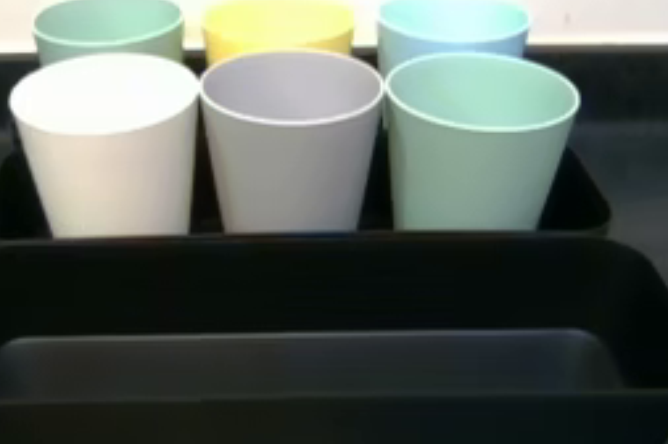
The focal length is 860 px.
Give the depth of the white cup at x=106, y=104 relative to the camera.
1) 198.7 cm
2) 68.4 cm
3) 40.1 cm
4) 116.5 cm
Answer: 3)
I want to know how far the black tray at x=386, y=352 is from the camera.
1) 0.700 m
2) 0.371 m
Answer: 2)
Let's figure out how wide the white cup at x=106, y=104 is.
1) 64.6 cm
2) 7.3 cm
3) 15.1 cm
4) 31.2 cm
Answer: 2)
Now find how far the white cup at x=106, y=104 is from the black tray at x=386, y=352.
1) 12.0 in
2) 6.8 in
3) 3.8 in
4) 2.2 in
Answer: 2)
